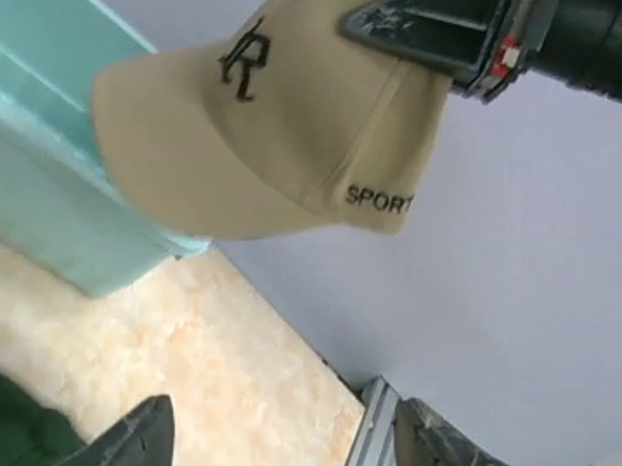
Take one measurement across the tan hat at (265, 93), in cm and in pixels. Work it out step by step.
Physical size ≈ 22.1 cm
Opposite edges: (92, 100), (448, 86)
Size in the image = √((448 − 92)² + (100 − 86)²) = 356 px
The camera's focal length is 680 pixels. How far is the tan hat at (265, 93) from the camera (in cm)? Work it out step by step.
Depth = focal length × physical size ÷ size in the image = 680 × 22.1 ÷ 356 = 42.2 cm
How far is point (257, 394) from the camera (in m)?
0.756
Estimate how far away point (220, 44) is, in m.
0.433
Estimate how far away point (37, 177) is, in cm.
54.2
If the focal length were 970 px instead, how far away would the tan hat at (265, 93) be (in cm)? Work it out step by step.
Depth = focal length × physical size ÷ size in the image = 970 × 22.1 ÷ 356 = 60.2 cm
